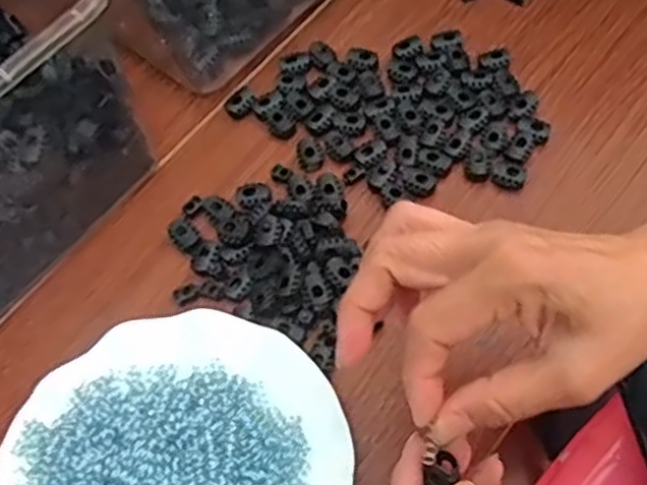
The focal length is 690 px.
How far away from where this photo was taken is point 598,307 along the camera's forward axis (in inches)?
10.04

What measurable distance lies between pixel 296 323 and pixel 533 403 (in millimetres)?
178

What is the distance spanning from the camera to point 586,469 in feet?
1.834

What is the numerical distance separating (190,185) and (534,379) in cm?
29.4

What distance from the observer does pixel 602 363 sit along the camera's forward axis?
0.843ft

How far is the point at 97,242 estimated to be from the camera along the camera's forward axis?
1.568 feet

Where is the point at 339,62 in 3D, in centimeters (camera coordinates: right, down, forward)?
(1.2, -12.3, 49.2)

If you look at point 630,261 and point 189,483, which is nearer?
point 630,261

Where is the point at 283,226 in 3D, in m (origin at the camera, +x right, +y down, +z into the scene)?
(-0.024, -0.009, 0.437)

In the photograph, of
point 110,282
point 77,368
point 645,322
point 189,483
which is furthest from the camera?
point 110,282

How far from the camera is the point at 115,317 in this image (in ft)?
1.458

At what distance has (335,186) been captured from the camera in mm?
450

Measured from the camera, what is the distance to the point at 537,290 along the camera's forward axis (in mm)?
251

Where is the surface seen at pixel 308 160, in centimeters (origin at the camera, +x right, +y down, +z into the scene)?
(-0.9, -5.3, 46.4)

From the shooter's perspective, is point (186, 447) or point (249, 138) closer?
point (186, 447)

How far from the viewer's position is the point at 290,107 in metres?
0.483

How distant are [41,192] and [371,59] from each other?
228mm

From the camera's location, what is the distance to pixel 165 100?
504 mm

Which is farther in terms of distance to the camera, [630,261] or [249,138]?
[249,138]

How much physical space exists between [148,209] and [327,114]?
13.5 cm

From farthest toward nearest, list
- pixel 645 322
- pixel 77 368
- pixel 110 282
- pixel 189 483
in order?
pixel 110 282 → pixel 77 368 → pixel 189 483 → pixel 645 322

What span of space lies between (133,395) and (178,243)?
10.4cm

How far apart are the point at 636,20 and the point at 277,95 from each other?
258 mm
